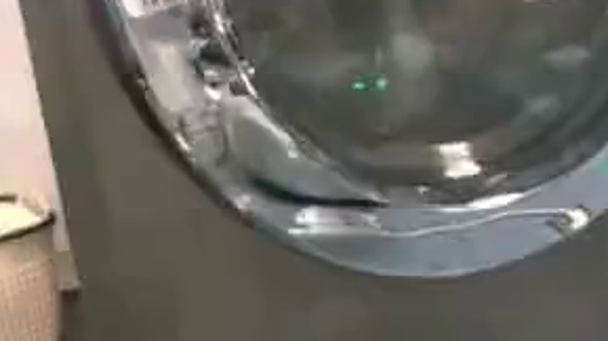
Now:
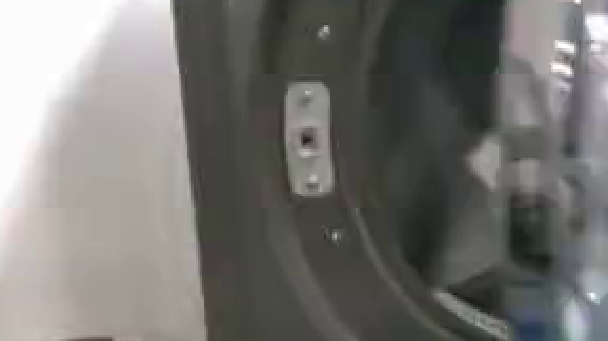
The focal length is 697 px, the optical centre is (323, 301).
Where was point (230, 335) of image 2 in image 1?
[70, 150]
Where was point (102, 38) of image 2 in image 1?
out of view
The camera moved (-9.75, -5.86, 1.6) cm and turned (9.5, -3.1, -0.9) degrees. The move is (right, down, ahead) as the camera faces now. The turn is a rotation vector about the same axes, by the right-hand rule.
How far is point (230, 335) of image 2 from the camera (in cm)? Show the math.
Same point in image 1: (70, 150)
Lens distortion: small
Corrected for the turn = (70, 150) rotated by (-9.5, 3.1, 0.9) degrees = (118, 266)
Parallax in x = 118 - 230 = -112 px
Pixels from centre = 118 - 323 = -205 px
Depth = (focal length · move right - pixels from centre · move ahead) / parallax = (697 · (-9.75) - (-205) · 1.6) / (-112) = (-6795.75 - (-328)) / (-112) = -6467.75 / (-112) = 57.7 cm
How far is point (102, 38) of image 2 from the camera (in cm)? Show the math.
Same point in image 1: out of view, so can't triangulate
Estimated depth ≈ 130.4 cm
